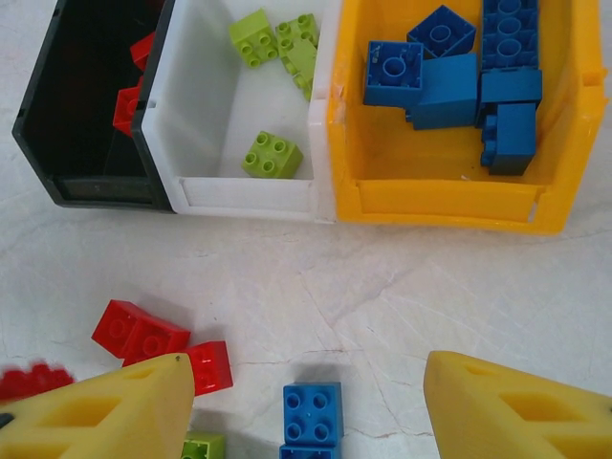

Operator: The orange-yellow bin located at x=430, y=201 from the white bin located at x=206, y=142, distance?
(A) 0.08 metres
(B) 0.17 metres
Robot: (B) 0.17 metres
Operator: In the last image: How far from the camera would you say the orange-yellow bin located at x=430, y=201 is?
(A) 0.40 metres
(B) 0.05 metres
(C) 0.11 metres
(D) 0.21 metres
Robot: (D) 0.21 metres
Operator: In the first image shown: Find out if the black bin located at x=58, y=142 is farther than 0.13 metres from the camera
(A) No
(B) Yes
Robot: (B) Yes
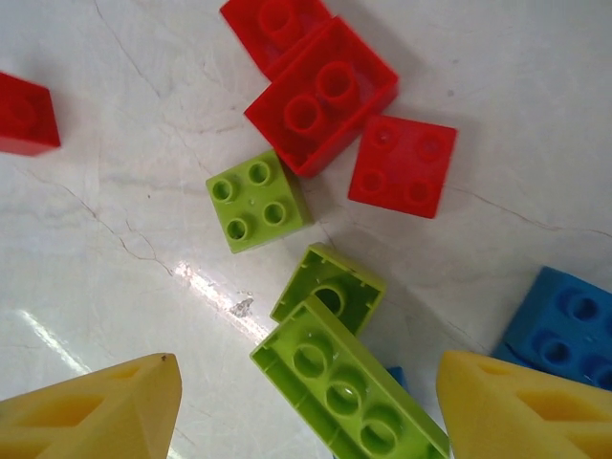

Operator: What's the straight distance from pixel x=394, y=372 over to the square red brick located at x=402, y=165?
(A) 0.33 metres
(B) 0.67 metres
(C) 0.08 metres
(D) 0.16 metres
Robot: (C) 0.08 metres
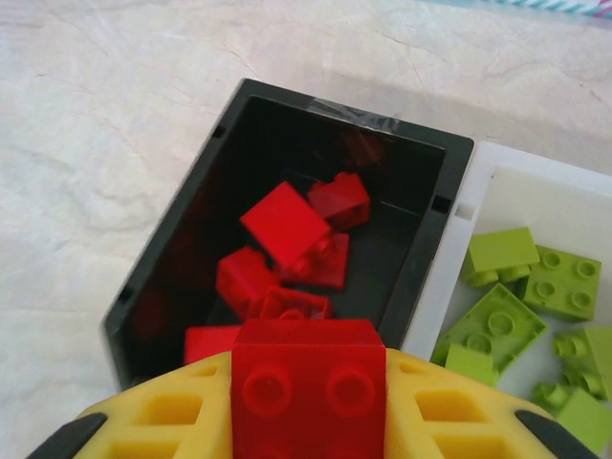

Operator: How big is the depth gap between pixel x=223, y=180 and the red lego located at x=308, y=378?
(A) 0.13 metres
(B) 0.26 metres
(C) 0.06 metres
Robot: (A) 0.13 metres
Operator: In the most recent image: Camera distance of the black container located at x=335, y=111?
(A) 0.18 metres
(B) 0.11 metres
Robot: (A) 0.18 metres
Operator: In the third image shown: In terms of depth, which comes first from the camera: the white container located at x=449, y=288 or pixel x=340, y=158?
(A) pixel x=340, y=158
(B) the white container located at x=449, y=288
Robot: (B) the white container located at x=449, y=288
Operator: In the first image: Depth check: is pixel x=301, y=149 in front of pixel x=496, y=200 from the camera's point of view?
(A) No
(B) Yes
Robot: (A) No
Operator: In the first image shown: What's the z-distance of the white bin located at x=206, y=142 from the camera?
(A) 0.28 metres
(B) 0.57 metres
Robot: (A) 0.28 metres
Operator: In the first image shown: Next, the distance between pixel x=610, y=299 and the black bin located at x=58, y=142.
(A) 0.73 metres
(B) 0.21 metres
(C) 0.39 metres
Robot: (C) 0.39 metres
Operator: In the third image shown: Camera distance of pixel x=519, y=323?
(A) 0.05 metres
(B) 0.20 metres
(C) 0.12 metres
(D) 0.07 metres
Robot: (B) 0.20 metres
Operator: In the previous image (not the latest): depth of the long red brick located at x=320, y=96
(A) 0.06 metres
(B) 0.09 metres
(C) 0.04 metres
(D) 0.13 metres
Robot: (D) 0.13 metres
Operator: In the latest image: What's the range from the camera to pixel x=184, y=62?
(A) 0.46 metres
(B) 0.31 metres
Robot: (B) 0.31 metres
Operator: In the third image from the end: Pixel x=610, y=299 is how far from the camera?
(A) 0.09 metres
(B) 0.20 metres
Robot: (B) 0.20 metres
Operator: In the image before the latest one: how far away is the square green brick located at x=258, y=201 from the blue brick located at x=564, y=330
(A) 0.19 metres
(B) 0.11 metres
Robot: (B) 0.11 metres
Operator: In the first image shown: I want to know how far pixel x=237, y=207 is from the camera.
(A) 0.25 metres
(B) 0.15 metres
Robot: (A) 0.25 metres
